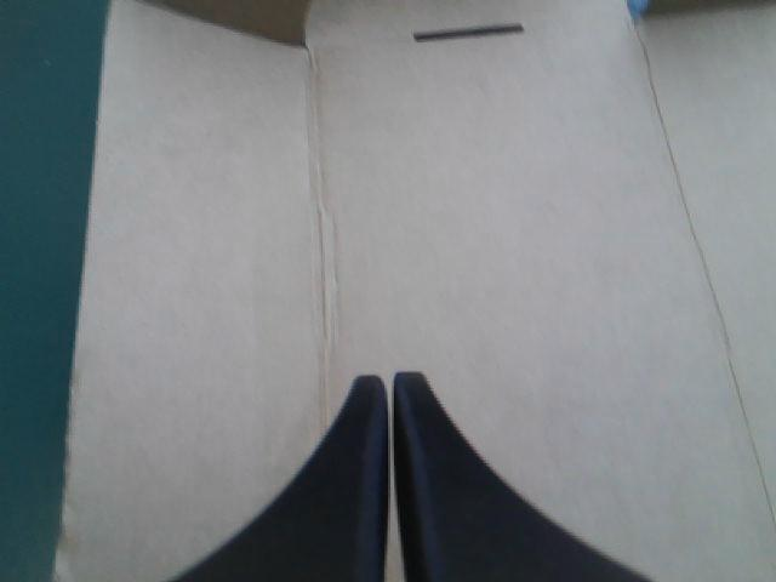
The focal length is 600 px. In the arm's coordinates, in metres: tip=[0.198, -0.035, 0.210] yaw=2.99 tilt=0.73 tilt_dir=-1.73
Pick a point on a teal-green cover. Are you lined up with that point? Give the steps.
Teal-green cover: at (50, 36)
Going straight down, the gripper lands at: (390, 458)
Error right in the image ~ -0.174 m
Error up in the image ~ 0.221 m
Image right, in the arm's axes = (cos(yaw), sin(yaw)) = (cos(2.99), sin(2.99)) = (-0.989, 0.151)
Image up, in the arm's axes = (-sin(yaw), cos(yaw)) = (-0.151, -0.989)
Move = error right * image right + error up * image up = -0.174 * (-0.989, 0.151) + 0.221 * (-0.151, -0.989) = (0.139, -0.245) m
New position = tip + move = (0.198, -0.035) + (0.139, -0.245) = (0.337, -0.280) m
Length of the move = sqrt(0.139**2 + (-0.245)**2) = 0.282 m
Lined up (within 0.02 m)? 0.282 >= 0.02, so no
